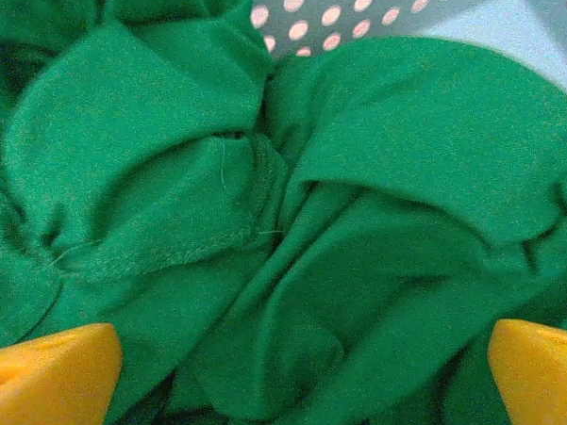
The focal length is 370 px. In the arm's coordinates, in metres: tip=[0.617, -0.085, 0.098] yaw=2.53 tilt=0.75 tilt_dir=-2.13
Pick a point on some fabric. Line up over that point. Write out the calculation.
Fabric: at (303, 237)
Where the gripper would land: (306, 336)
Offset right in the picture ≈ 0.000 m
Offset up in the picture ≈ 0.028 m
Picture right, in the arm's axes = (cos(yaw), sin(yaw)) = (cos(2.53), sin(2.53)) = (-0.819, 0.574)
Picture up, in the arm's axes = (-sin(yaw), cos(yaw)) = (-0.574, -0.819)
Move = offset right × picture right + offset up × picture up = 0.000 × (-0.819, 0.574) + 0.028 × (-0.574, -0.819) = (-0.016, -0.023) m
New position = tip + move = (0.617, -0.085) + (-0.016, -0.023) = (0.601, -0.108) m
Length of the move = √((-0.016)² + (-0.023)²) = 0.028 m
Lined up to begin with (within 0.02 m)? 0.028 ≥ 0.02, so no
